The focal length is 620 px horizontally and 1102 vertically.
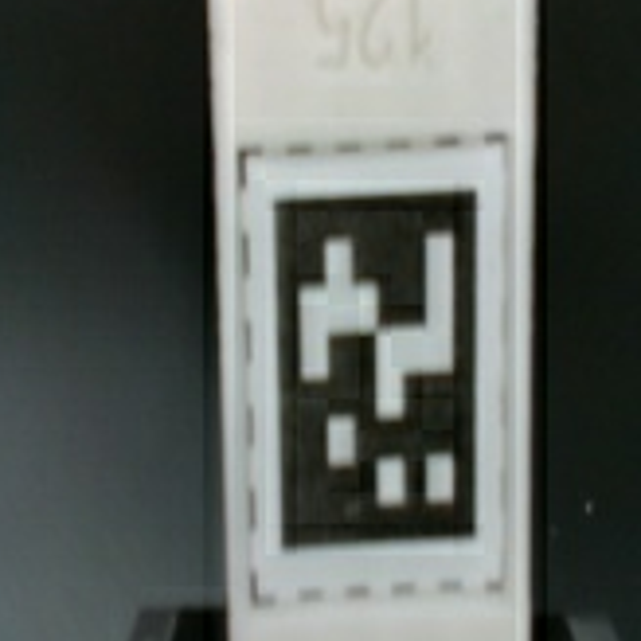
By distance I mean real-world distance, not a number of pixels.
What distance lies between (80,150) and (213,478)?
38 millimetres

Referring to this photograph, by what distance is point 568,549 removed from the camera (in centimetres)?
12.3

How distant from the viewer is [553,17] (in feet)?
0.35

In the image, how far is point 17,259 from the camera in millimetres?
100

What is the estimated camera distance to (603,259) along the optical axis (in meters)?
0.12

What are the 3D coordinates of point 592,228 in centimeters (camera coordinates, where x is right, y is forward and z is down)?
(5.1, 11.4, -1.0)

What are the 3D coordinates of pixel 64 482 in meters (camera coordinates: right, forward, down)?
(-0.044, 0.106, 0.016)

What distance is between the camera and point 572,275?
0.12 meters

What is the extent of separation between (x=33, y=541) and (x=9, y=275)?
2.6 cm

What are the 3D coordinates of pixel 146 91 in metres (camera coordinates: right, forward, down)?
(-0.028, 0.100, -0.021)

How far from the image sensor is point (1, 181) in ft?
0.32

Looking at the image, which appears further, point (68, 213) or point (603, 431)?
point (603, 431)

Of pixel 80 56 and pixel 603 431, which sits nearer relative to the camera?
pixel 80 56

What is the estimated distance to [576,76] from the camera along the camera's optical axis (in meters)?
0.11

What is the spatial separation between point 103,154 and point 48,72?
10 mm

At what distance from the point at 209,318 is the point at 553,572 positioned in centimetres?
7.4

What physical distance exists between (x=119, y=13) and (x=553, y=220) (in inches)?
3.04

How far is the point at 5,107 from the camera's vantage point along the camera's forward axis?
0.317 ft

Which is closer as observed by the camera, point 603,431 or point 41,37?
point 41,37

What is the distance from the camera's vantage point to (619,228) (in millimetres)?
115

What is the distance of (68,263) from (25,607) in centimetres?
3.6
